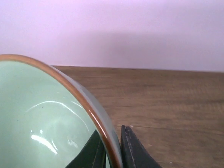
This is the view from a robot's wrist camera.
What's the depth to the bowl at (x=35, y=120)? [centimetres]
Somewhere near 11.2 centimetres.
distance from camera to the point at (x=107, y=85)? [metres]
0.404 metres, roughly.
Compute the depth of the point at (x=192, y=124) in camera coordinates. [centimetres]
Estimated at 33.9 centimetres.
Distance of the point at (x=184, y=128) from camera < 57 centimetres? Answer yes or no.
Yes.
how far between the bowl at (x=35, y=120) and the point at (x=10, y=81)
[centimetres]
That's roughly 3.6 centimetres.
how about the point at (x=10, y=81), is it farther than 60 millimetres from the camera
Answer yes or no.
Yes.
